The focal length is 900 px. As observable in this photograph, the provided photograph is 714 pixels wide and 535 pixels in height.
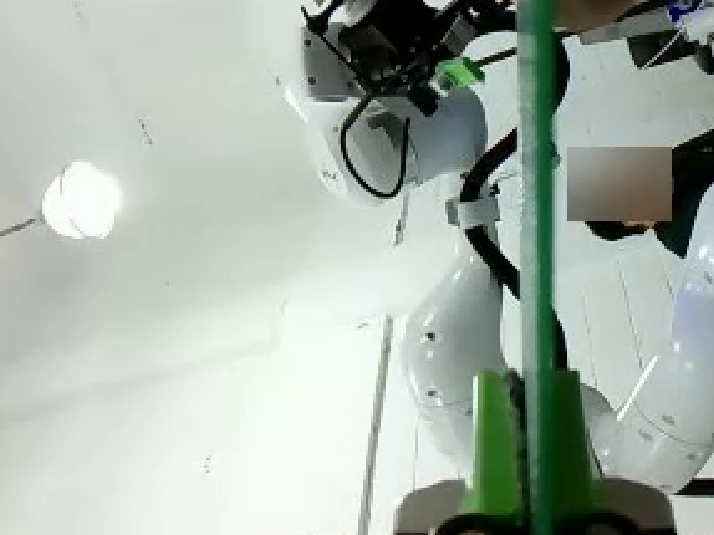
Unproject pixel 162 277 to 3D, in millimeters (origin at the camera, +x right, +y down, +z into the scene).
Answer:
(-1177, 73, 5348)

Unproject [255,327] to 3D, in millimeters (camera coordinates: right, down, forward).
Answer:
(-528, 310, 4593)

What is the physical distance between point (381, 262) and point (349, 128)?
385.3 centimetres

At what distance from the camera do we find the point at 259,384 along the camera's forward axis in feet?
13.776

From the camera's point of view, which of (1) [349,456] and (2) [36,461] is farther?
(2) [36,461]

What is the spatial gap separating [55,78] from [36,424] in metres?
2.050

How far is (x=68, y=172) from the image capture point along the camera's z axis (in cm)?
364.3

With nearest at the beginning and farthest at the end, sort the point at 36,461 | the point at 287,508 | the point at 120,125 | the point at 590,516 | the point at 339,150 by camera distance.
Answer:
the point at 590,516 < the point at 339,150 < the point at 287,508 < the point at 36,461 < the point at 120,125

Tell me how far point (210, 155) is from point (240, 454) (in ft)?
7.306

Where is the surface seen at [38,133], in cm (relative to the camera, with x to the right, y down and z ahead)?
(-203.5, -79.9, 540.3)

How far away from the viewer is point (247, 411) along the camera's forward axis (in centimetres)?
407.0

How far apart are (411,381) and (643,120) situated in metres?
3.798

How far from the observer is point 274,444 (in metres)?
3.831

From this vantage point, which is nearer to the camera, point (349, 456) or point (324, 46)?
point (324, 46)

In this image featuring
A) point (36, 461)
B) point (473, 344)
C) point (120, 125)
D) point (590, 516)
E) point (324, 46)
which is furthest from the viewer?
point (120, 125)

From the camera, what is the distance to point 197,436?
4.060 metres

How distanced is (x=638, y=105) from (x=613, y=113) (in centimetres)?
13.6

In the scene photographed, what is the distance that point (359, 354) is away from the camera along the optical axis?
4100 mm

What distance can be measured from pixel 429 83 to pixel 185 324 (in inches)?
164.99

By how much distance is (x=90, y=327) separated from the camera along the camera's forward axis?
5.187 m

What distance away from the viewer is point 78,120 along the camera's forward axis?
534.2 centimetres

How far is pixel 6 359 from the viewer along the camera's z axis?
5.227 meters

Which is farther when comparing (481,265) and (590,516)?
(481,265)
